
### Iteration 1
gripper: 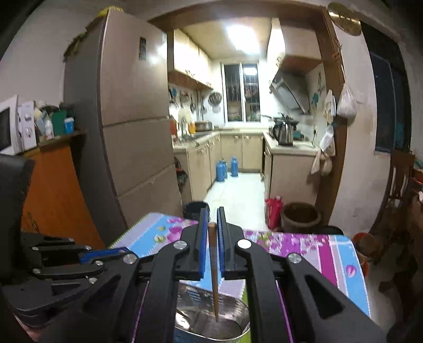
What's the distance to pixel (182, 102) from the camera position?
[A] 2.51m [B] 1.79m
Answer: [A] 2.51m
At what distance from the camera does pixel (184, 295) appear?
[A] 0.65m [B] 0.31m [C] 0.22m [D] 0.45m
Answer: [C] 0.22m
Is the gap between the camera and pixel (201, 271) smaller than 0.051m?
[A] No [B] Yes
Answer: [A] No

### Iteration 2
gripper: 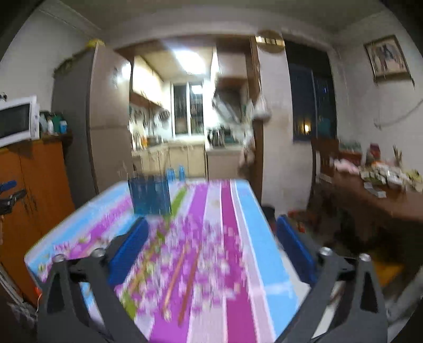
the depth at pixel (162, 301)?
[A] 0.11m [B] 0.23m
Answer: [B] 0.23m
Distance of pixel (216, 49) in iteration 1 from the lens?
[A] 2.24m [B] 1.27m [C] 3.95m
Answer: [A] 2.24m
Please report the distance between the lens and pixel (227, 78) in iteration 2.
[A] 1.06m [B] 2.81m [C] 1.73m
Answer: [C] 1.73m
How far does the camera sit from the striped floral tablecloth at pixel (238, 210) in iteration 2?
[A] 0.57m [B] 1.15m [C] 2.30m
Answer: [A] 0.57m
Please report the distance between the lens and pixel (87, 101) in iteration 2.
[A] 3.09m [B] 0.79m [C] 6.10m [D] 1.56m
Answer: [B] 0.79m
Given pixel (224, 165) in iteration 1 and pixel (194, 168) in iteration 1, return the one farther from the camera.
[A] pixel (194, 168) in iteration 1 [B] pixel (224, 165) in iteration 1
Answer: [B] pixel (224, 165) in iteration 1
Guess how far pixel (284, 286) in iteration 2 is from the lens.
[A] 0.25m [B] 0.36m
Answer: [A] 0.25m
